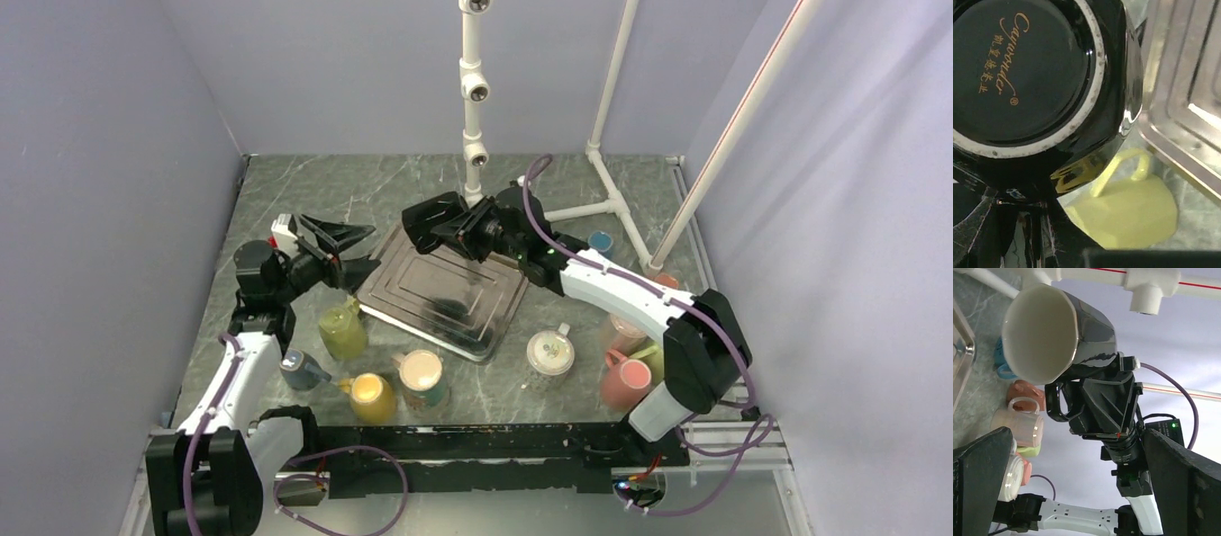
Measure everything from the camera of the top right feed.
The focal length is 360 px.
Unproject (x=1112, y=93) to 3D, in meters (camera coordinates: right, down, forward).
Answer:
(0.006, -0.011, 0.096)

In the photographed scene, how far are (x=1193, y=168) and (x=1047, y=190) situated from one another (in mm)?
281

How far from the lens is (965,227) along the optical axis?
0.313 feet

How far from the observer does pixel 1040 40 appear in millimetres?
95

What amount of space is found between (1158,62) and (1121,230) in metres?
0.18

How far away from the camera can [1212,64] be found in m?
0.33

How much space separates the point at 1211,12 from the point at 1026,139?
27.7 cm

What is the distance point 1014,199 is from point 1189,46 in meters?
0.28

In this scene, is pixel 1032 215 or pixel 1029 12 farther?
pixel 1032 215

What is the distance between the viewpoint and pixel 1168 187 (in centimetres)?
40.7

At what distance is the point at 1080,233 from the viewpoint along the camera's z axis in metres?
0.10

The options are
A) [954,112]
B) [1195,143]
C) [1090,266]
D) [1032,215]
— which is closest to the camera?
[1090,266]

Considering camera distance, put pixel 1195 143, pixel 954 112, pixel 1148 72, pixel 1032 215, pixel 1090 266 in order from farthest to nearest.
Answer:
pixel 1148 72 > pixel 1195 143 > pixel 1032 215 > pixel 954 112 > pixel 1090 266

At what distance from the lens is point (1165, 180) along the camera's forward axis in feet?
1.34

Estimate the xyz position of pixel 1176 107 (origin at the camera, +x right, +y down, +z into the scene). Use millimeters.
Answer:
(87, -26, 374)

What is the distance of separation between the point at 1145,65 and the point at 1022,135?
31.8 centimetres

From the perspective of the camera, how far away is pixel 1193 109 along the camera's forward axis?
0.35 m

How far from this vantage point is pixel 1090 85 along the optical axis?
0.309ft

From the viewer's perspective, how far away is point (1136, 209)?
38.2 centimetres

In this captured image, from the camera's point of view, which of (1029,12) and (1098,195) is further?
(1098,195)

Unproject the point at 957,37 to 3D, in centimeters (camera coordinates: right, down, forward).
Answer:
(-3.4, -2.5, 9.1)

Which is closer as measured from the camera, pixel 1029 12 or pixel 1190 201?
pixel 1029 12

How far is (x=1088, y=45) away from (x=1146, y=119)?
0.32 m
